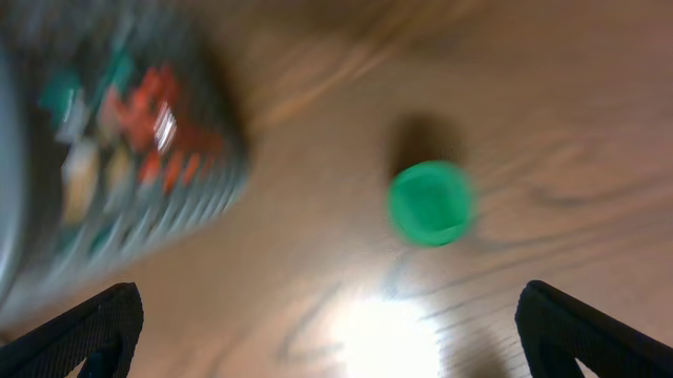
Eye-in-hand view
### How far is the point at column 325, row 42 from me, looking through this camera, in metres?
0.349 m

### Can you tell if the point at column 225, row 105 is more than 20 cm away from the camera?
yep

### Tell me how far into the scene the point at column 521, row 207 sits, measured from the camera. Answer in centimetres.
32.0 cm

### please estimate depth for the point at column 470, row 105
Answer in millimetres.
325 mm

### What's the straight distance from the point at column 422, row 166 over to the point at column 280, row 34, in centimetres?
21.6 cm

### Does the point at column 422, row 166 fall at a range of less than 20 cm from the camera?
nope

